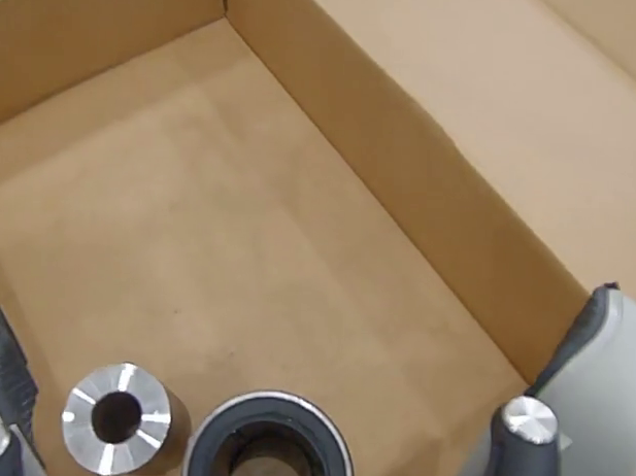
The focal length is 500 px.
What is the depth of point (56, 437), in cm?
21.9
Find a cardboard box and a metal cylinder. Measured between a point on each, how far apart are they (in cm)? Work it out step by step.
Cardboard box: at (342, 141), depth ≈ 26.0 cm
Metal cylinder: at (123, 420), depth ≈ 18.3 cm
Gap across the image ≈ 15.5 cm
Depth gap = 26.0 − 18.3 = 7.7 cm
Total distance = √(gap across the image² + depth gap²) = √(15.5² + 7.7²) = 17.3 cm
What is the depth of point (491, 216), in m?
0.192
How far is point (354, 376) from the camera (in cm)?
22.3
